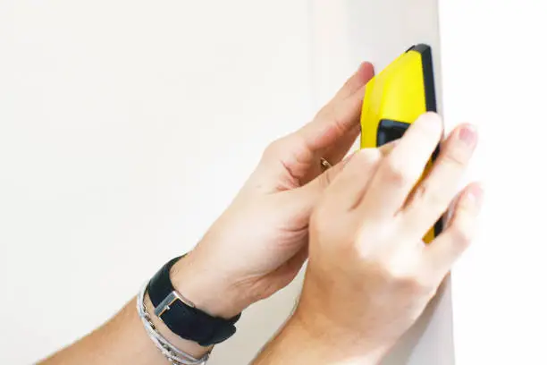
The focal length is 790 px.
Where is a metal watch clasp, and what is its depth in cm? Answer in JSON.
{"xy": [170, 302], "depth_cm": 58.2}
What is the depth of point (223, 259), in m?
0.556
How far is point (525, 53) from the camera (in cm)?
44.7
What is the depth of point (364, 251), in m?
0.423
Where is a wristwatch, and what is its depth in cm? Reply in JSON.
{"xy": [186, 312], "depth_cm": 57.6}
